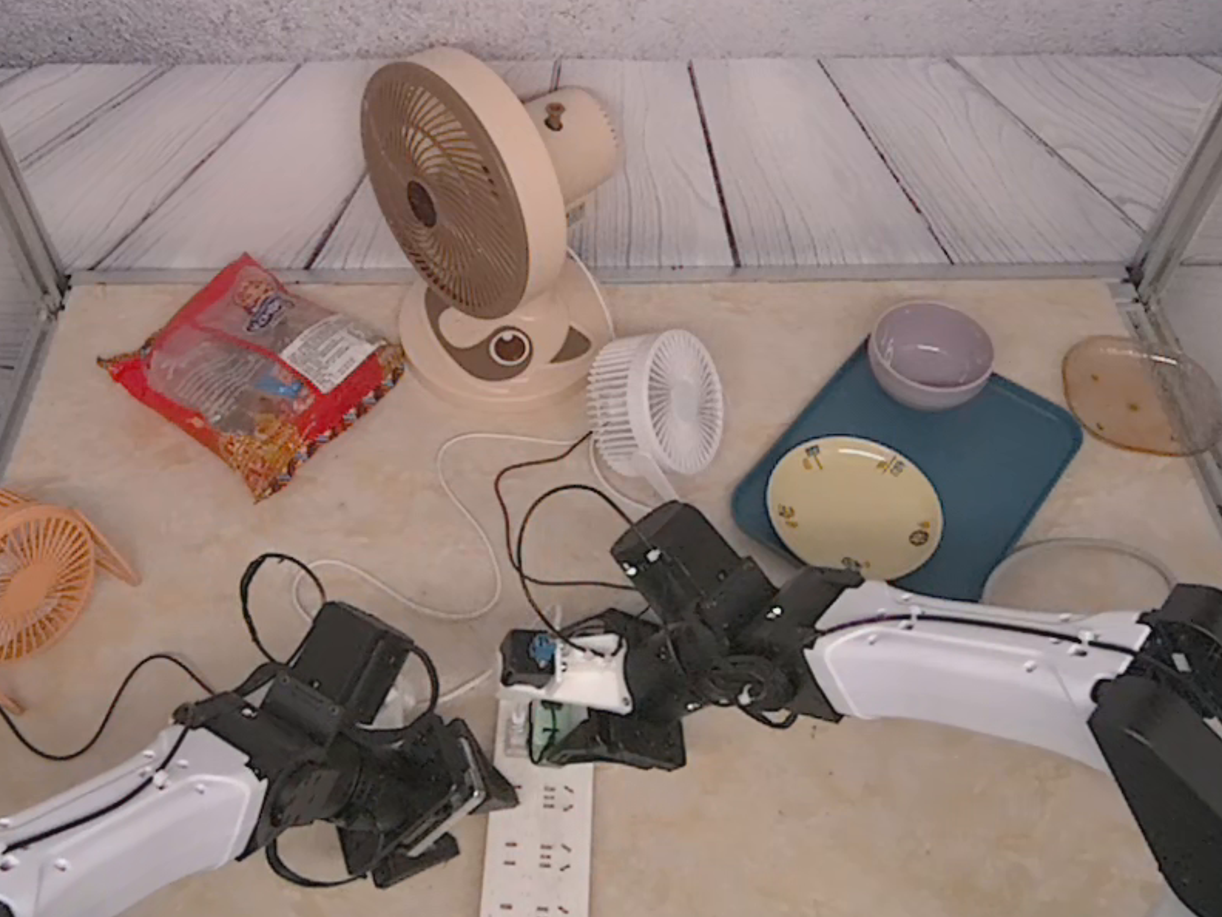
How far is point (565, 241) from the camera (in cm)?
95.3
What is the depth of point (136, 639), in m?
0.962
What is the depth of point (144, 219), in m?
1.225
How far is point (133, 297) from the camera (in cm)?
123.0
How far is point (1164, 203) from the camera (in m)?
1.195
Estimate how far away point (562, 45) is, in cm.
106.9
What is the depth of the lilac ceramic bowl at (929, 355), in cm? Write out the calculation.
Edge pixels: (864, 355), (994, 355)
Physical size ≈ 12.1 cm
Size in the image = 994 − 864 = 130 px
Focal length ≈ 1170 px
Depth = focal length × physical size ÷ size in the image = 1170 × 12.1 ÷ 130 = 108.9 cm
